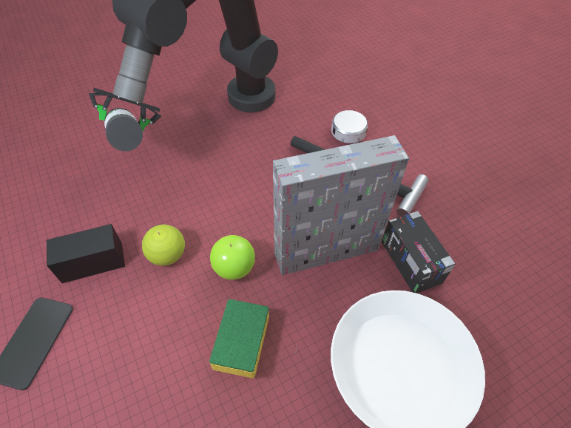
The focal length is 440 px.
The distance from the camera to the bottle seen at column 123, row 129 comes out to 76 centimeters.
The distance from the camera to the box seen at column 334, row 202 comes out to 68 centimeters.
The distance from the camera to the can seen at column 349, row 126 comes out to 102 centimeters.
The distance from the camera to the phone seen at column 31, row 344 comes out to 74 centimeters.
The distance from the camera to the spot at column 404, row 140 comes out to 104 centimeters.
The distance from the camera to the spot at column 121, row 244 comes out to 86 centimeters.
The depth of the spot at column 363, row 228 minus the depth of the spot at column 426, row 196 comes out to -17 centimeters.
